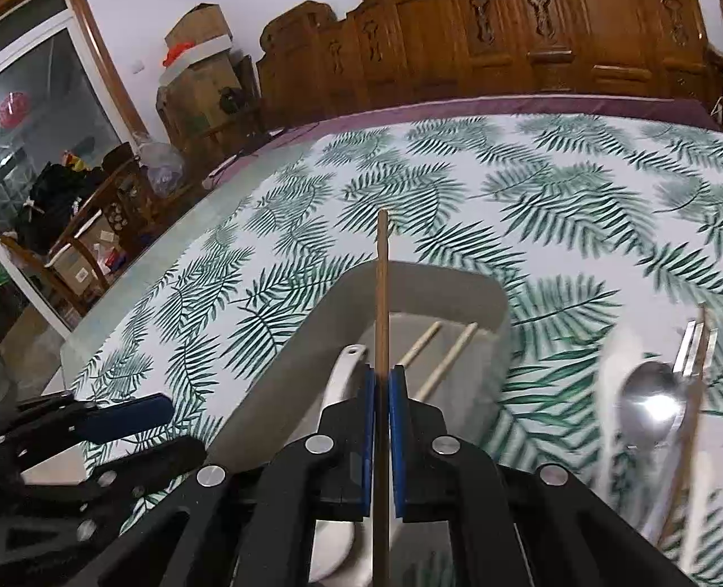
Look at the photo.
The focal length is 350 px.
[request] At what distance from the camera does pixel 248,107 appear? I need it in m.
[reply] 1.660m.
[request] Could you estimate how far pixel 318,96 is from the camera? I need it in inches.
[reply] 59.0in.
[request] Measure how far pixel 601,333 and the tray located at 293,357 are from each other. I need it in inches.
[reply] 8.1in.
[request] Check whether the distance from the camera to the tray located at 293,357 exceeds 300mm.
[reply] No.
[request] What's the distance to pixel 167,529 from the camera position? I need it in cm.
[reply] 5.0cm.
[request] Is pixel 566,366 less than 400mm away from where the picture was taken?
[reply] Yes.
